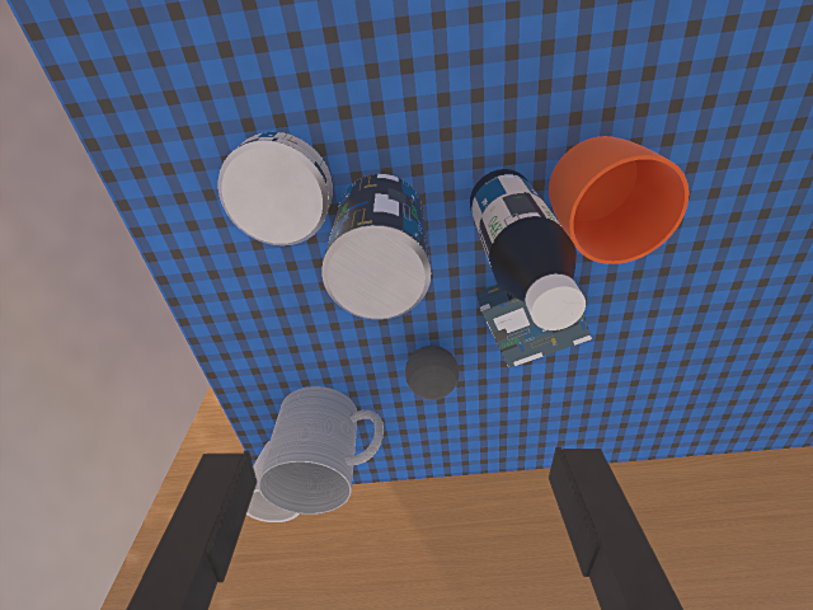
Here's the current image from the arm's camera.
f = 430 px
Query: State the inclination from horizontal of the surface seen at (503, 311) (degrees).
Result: ~1°.
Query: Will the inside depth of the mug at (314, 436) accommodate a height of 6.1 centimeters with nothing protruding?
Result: Yes.
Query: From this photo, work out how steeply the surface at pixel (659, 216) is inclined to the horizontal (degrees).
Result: ~89°.
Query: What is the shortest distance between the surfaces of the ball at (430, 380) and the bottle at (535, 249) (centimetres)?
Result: ~13.0 centimeters.
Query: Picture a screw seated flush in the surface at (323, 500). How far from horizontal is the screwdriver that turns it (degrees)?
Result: ~0°.
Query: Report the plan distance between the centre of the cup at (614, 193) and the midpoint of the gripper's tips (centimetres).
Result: ~16.5 centimeters.
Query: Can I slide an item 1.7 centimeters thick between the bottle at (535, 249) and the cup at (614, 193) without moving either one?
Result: No.
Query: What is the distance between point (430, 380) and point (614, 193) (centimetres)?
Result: ~23.7 centimeters.
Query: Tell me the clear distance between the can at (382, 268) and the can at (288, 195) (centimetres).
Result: ~0.7 centimeters.
